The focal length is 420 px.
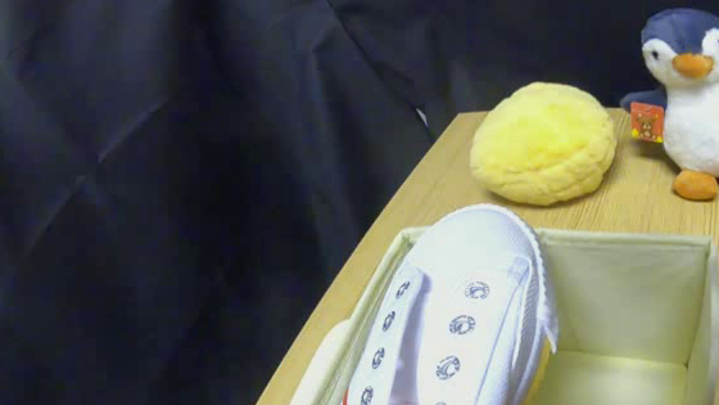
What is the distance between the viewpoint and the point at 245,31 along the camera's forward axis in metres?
0.81

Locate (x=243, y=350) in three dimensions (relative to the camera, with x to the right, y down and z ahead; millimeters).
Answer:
(-271, 353, 857)

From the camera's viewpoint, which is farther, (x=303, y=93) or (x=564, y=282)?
(x=303, y=93)

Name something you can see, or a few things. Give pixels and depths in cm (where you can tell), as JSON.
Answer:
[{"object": "white canvas shoe", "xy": [447, 352], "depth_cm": 13.5}, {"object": "penguin plush", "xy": [710, 107], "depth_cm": 28.8}, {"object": "yellow round plush", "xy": [543, 142], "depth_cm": 37.9}, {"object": "open cream storage box", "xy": [701, 352]}]

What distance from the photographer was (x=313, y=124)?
0.90 meters

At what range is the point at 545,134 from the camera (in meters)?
0.38

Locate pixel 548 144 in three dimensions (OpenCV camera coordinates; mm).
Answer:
(176, -71, 376)

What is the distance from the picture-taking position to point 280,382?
0.44 meters

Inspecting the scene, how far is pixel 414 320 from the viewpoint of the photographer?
0.508 ft

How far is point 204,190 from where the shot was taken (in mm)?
822

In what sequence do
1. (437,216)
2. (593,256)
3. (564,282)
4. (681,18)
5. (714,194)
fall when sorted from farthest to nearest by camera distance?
(437,216) → (714,194) → (681,18) → (564,282) → (593,256)

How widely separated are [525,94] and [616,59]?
0.929 feet

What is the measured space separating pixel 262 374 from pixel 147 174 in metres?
0.56

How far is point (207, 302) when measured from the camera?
818 millimetres

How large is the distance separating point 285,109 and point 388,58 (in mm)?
251

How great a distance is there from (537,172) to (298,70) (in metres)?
0.64

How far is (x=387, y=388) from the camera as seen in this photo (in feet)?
0.45

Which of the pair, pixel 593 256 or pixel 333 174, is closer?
pixel 593 256
